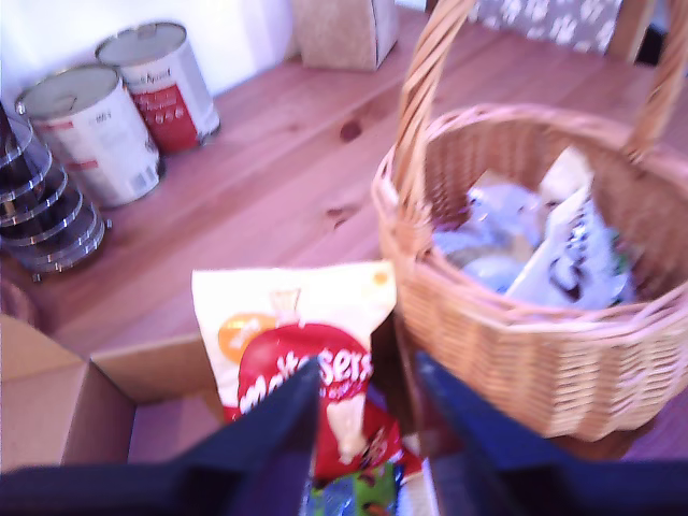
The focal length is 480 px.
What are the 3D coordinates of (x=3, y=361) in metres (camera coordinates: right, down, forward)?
(-0.225, 0.063, 0.315)

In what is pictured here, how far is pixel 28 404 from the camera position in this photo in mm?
297

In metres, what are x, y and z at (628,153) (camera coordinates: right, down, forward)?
(0.178, -0.071, 0.313)

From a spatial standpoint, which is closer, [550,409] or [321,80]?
[550,409]

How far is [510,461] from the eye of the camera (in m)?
0.078

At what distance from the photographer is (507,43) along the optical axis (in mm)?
665

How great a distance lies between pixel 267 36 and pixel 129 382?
20.41 inches

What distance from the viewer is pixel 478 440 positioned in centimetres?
8.5

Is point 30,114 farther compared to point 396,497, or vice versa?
point 30,114

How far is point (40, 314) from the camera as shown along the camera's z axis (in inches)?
16.85

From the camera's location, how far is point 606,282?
0.291 metres

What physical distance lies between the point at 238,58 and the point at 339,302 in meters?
0.497

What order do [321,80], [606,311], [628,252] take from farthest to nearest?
[321,80] > [628,252] > [606,311]

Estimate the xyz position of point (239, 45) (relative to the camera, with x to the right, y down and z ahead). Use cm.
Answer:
(-15.0, -29.1, 65.1)

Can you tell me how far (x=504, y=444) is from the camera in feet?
0.274

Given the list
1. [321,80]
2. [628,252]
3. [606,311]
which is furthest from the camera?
[321,80]

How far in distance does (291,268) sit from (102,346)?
0.165 metres

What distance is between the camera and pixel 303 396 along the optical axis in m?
0.109

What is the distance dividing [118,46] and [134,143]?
0.396 feet

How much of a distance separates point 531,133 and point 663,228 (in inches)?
4.31

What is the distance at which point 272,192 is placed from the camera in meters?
0.506

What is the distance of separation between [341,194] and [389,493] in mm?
294

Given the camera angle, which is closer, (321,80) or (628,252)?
(628,252)
